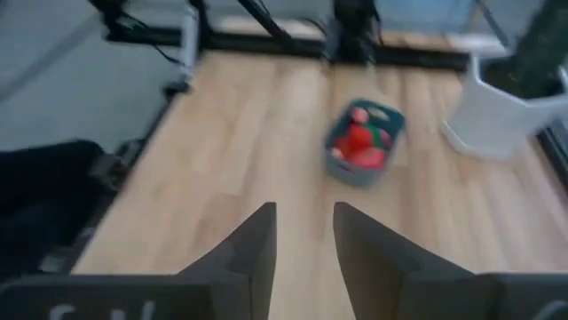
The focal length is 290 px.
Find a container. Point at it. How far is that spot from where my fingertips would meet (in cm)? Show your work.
Where the fingertips would meet: pixel (309, 211), depth ≈ 10.9 cm
Container: pixel (356, 176), depth ≈ 44.0 cm
Forward = object depth - fingertip depth = 44.0 - 10.9 = 33.1 cm
Right of the fingertips ≈ 10.3 cm
Down from the fingertips ≈ 0.3 cm
Total distance = sqrt(forward^2 + right^2 + down^2) = sqrt(33.1^2 + 10.3^2 + 0.3^2) = 34.7 cm
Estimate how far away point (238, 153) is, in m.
0.520
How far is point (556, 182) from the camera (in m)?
0.476
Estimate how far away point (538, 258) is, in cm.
39.8
